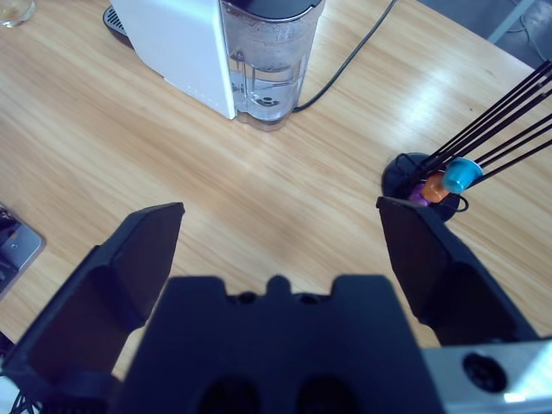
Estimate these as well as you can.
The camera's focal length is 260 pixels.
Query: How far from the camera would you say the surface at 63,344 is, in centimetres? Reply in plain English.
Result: The surface at 63,344 has a depth from the camera of 6.0 cm.
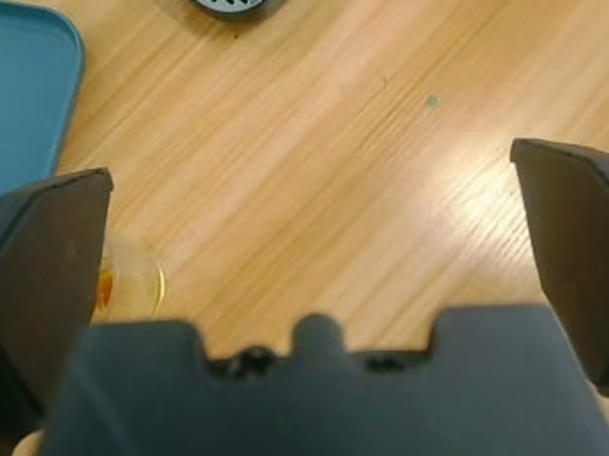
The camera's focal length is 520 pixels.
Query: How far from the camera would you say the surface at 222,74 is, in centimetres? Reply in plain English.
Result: The surface at 222,74 has a depth from the camera of 33.7 cm.
